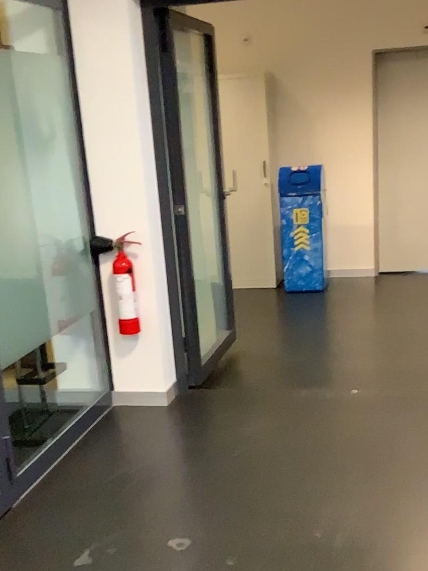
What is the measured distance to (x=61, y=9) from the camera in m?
4.09

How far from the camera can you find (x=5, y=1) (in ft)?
13.7

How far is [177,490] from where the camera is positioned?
3.37 meters

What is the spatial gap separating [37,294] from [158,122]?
109cm

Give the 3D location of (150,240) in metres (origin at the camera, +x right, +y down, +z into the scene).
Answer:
(-0.32, -0.23, 4.25)

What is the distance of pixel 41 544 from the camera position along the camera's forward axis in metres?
3.00

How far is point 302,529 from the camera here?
294cm

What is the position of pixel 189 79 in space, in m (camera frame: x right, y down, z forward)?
(-0.14, -1.19, 4.92)

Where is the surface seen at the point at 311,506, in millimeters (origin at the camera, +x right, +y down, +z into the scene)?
(371, 844, 3119)

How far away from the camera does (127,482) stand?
3.48 meters

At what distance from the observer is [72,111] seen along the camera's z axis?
4.18 metres

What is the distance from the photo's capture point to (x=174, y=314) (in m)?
4.44

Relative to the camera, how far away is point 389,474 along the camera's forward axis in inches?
131

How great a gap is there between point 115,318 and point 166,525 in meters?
1.53
